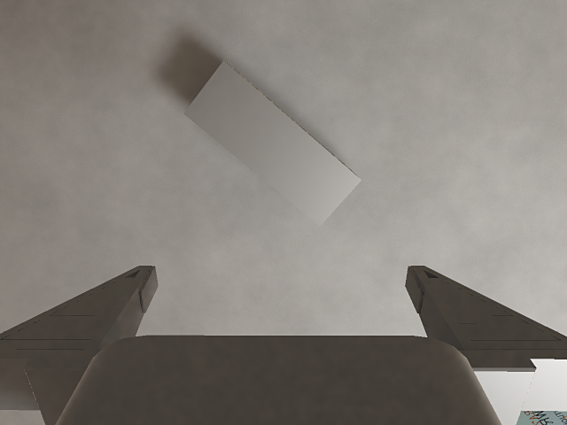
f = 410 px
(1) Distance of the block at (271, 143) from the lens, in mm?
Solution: 277 millimetres
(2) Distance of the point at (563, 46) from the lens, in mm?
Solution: 309 millimetres
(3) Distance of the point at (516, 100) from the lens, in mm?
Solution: 319 millimetres
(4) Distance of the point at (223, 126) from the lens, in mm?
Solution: 275 millimetres
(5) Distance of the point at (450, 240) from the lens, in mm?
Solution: 348 millimetres
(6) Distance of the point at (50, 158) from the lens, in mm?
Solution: 335 millimetres
